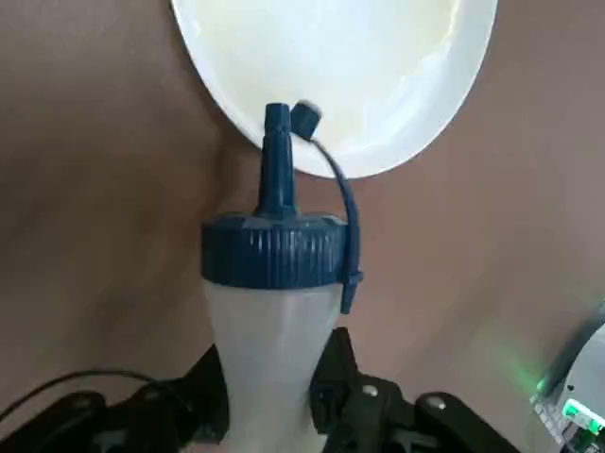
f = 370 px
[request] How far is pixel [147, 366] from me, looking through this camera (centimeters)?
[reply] 20.2 cm
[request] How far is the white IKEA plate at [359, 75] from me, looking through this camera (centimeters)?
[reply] 20.1 cm
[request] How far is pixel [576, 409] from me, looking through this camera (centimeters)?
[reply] 48.6 cm
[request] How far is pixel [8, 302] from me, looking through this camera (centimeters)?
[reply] 15.9 cm
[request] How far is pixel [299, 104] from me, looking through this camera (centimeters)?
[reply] 18.3 cm
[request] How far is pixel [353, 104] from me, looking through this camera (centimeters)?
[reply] 20.4 cm
